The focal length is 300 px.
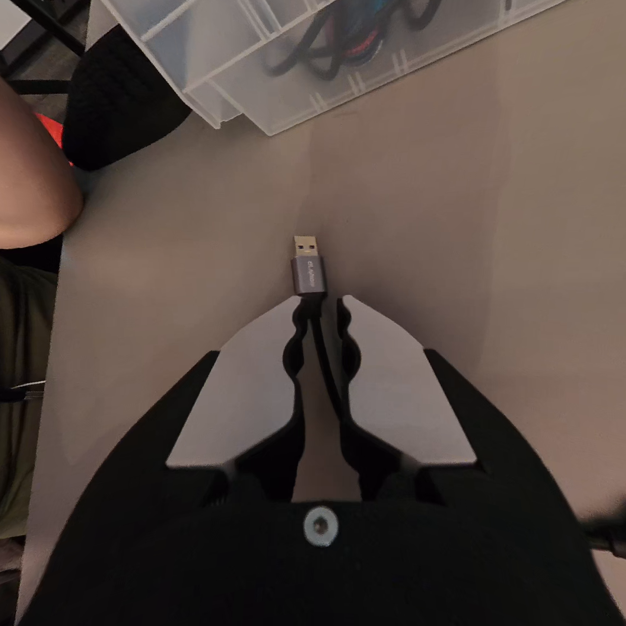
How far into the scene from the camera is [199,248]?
0.695 feet

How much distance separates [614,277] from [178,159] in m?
0.274

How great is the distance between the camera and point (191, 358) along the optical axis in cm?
19.8

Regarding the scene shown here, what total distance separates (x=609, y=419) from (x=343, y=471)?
103mm

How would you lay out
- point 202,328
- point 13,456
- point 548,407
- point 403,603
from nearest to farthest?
point 403,603 < point 548,407 < point 202,328 < point 13,456

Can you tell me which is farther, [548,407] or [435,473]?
[548,407]

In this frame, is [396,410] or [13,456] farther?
[13,456]

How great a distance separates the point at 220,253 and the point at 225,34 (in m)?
0.108

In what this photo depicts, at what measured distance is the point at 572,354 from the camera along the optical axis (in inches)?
4.16

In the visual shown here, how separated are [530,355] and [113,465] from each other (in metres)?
0.136

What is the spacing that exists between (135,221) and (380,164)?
205 mm

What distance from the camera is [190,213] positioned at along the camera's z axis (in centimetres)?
22.2

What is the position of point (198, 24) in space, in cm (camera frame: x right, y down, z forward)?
(-4.7, -11.8, 12.7)

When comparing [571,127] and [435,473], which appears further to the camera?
[571,127]

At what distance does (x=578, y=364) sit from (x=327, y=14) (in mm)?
171

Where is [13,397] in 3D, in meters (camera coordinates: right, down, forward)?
(-0.302, 0.086, 0.316)

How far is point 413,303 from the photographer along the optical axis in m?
0.136

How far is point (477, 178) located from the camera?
0.433 feet

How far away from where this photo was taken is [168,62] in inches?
5.58

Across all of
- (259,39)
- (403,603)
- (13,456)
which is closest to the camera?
(403,603)

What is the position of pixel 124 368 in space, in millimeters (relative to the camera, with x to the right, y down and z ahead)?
(-139, 42, 228)

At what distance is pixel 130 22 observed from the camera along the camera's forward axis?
0.407ft

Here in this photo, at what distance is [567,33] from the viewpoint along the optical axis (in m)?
0.124
